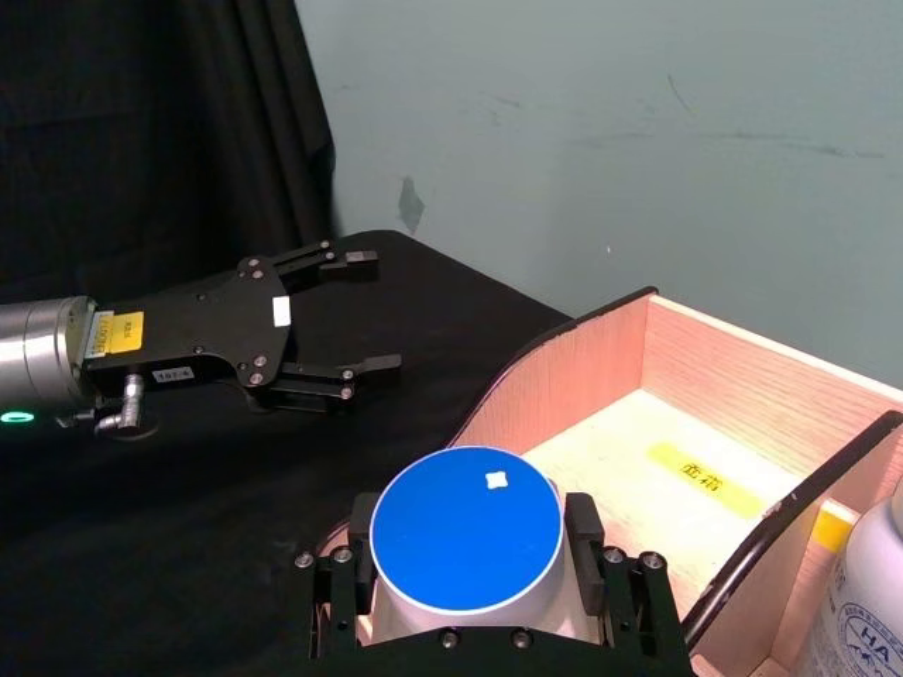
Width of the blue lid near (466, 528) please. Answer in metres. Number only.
0.040
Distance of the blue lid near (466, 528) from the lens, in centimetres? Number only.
11.7
